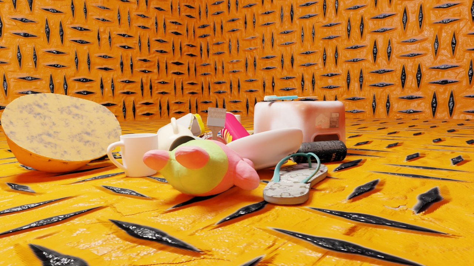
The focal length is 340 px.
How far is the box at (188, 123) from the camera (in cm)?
100.2
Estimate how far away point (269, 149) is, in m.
0.711
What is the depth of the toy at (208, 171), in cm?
59.7
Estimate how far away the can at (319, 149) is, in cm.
83.8
